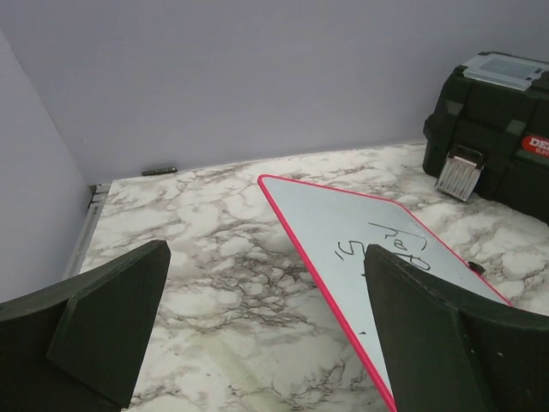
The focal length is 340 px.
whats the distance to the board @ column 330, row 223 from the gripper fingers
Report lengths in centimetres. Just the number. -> 29.8
